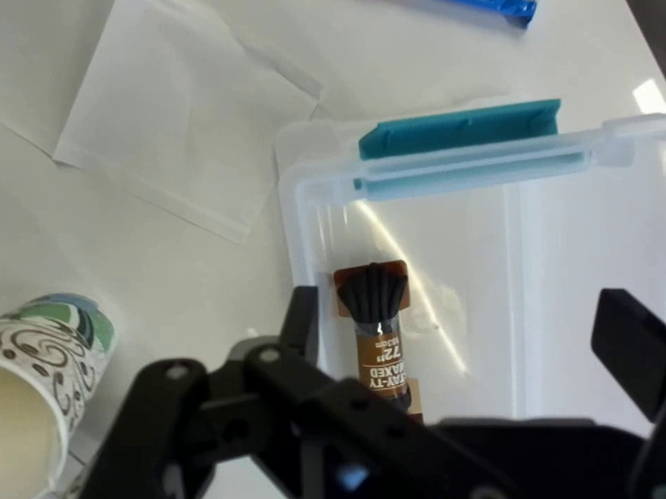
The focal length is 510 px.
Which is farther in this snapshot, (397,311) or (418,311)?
(418,311)

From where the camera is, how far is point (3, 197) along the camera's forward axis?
0.324 meters

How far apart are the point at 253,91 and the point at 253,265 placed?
110 mm

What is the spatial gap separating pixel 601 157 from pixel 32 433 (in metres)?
0.298

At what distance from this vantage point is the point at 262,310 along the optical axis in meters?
0.352

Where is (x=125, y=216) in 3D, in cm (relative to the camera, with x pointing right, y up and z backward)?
(-13.0, 2.1, -33.1)

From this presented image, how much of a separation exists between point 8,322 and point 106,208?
88mm

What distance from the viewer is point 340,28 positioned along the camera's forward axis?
30.5 centimetres

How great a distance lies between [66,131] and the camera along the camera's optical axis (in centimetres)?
31.5

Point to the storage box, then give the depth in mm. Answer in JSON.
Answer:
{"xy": [596, 256], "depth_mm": 351}

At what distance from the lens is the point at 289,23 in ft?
0.996

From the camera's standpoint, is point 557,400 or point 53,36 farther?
point 557,400

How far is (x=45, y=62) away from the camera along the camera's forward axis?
1.000 feet

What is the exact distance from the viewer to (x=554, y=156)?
20.0 centimetres

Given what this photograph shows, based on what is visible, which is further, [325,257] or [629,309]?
[325,257]

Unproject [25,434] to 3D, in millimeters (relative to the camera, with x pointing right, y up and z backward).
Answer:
(-156, -94, -270)

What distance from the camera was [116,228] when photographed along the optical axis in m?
0.333

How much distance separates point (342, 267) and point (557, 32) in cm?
20.0
